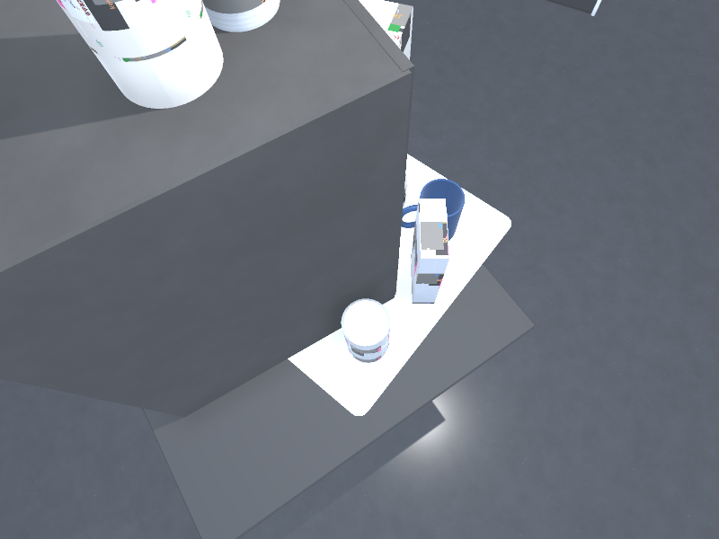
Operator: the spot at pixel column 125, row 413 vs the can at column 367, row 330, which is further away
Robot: the spot at pixel column 125, row 413
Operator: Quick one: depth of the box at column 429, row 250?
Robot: 58.2 cm
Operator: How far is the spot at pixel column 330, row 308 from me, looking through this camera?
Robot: 63.1 cm
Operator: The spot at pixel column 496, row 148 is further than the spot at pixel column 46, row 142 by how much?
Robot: 160.6 cm
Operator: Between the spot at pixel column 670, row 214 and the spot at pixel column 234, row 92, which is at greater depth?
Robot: the spot at pixel column 670, row 214
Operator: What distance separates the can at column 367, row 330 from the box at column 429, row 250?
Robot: 13.4 cm
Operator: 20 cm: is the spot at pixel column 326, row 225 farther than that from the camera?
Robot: yes
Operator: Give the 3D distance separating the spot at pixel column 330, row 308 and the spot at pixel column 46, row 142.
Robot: 39.2 cm
